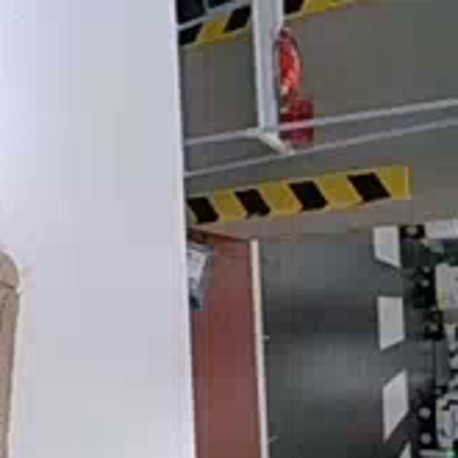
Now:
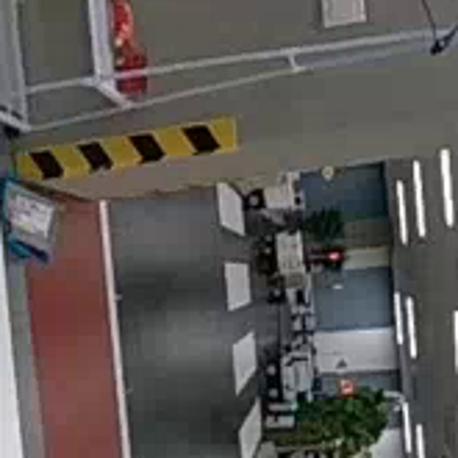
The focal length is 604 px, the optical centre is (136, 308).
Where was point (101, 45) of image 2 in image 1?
[266, 96]
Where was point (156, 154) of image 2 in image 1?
[319, 202]
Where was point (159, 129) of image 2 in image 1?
[322, 176]
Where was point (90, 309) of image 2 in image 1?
[236, 351]
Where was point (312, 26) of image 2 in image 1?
out of view
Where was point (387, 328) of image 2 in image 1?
out of view
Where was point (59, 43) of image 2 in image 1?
[220, 88]
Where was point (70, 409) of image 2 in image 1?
[212, 454]
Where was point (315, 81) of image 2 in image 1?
out of view
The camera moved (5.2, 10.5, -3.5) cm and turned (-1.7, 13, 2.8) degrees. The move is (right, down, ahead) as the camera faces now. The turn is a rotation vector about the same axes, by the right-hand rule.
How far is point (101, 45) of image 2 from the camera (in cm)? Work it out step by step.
Match in image 1: (266, 96)
Lens distortion: small
Without the rotation = (266, 96) rotated by (1.7, -13, -2.8) degrees = (117, 77)
Shift in y = 77 − 45 = 32 px
Pixels from centre = 77 − 308 = -231 px
Depth = (focal length × move down − pixels from centre × move ahead) ÷ shift = (604 × 10.5 − (-231) × (-3.5)) ÷ 32 = (6342 − 808.5) ÷ 32 = 5533.5 ÷ 32 = 172.9 cm
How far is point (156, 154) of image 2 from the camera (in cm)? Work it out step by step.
Match in image 1: (319, 202)
Lens distortion: small
Without the rotation = (319, 202) rotated by (1.7, -13, -2.8) degrees = (172, 183)
Shift in y = 183 − 154 = 29 px
Pixels from centre = 183 − 308 = -125 px
Depth = (focal length × move down − pixels from centre × move ahead) ÷ shift = (604 × 10.5 − (-125) × (-3.5)) ÷ 29 = (6342 − 437.5) ÷ 29 = 5904.5 ÷ 29 = 203.6 cm
